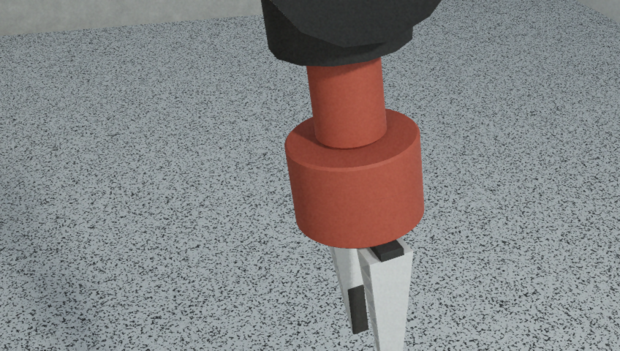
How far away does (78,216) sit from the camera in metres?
2.280

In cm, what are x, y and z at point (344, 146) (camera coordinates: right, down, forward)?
(2.0, -1.7, 46.0)

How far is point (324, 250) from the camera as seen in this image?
2.118 m

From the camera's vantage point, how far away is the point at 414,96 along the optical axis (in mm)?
3027

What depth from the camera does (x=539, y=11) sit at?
156.36 inches

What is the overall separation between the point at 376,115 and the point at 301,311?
1480mm

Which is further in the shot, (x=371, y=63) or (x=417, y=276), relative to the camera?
(x=417, y=276)

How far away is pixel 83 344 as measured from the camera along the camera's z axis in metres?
1.794

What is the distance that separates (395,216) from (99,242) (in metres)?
1.813

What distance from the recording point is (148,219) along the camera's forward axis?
7.425ft

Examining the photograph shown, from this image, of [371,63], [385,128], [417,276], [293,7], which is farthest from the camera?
[417,276]

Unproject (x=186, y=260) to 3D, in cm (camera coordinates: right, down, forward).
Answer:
(-32.7, 22.6, 208.0)

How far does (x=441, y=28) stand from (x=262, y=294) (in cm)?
219.0

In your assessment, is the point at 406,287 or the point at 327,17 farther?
the point at 406,287

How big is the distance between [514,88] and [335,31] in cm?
284.2

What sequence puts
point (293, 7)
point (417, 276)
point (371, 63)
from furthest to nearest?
point (417, 276) → point (371, 63) → point (293, 7)

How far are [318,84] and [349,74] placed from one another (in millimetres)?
20

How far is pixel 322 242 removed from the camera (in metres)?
0.479

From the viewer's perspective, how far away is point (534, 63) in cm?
333.4

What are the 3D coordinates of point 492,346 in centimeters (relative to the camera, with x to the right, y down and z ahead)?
(41.5, 38.8, 177.9)

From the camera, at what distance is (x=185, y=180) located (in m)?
2.458

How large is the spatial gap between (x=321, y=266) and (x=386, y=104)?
107.9 centimetres

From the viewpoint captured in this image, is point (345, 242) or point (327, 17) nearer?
point (327, 17)
